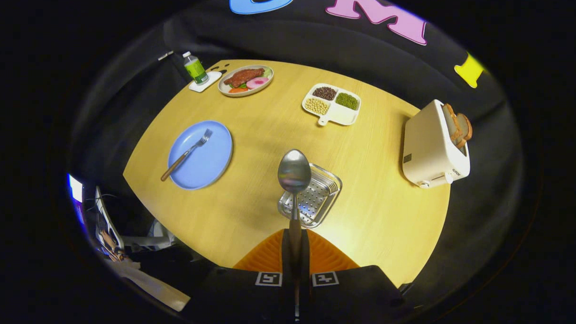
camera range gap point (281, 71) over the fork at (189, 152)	14.1cm
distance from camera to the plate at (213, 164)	35.9cm
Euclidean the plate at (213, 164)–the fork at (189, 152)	10.4cm
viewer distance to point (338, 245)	27.0cm
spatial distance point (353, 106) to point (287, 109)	19.5cm
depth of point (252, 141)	38.4cm
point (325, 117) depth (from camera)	38.5cm
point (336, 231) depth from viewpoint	28.3cm
